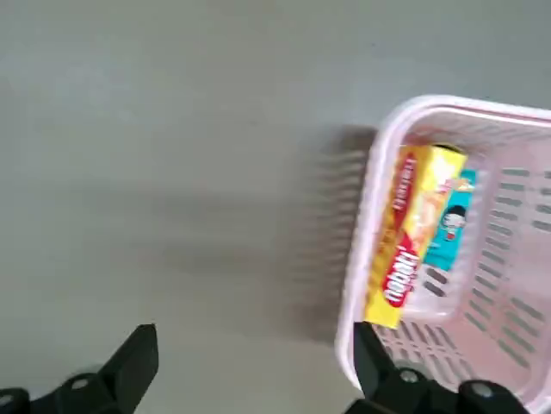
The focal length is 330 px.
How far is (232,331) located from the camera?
0.470 metres

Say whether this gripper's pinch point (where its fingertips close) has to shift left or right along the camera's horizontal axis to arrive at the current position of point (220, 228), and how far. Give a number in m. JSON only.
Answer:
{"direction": "left", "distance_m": 0.067}

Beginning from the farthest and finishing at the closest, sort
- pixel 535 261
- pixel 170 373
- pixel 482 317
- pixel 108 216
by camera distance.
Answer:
pixel 170 373, pixel 108 216, pixel 482 317, pixel 535 261

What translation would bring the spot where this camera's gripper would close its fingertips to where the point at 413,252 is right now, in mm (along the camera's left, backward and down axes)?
(-150, -187, -10)

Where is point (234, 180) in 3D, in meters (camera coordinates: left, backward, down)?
(0.055, -0.439, -0.037)

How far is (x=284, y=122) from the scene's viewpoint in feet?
1.391

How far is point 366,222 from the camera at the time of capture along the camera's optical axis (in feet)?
0.934

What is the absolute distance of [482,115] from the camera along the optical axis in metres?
0.267

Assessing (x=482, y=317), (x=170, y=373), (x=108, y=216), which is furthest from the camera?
(x=170, y=373)

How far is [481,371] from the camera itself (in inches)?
13.77

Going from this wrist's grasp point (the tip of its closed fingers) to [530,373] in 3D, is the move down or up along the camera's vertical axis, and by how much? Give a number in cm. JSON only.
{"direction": "down", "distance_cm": 10.3}

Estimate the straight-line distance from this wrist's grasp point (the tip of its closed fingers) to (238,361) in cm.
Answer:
36.4

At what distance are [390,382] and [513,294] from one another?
34.2cm

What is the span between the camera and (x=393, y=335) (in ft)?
1.308

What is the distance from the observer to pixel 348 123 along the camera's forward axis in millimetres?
419

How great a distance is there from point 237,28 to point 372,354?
0.412m

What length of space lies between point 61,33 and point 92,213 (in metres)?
0.234

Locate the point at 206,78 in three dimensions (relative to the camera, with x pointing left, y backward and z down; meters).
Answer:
(0.089, -0.421, -0.165)

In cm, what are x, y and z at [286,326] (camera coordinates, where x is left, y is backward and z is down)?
(-1.3, -46.4, 16.4)

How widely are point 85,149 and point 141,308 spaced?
232 millimetres

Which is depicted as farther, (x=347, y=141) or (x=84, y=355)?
(x=84, y=355)

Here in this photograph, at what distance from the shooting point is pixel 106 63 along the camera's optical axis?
42.5 cm

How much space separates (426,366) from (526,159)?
246mm

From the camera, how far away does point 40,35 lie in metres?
0.425

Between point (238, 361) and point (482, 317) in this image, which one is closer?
point (482, 317)

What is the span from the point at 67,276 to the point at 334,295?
378mm

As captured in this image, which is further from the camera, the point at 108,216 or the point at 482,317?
the point at 108,216
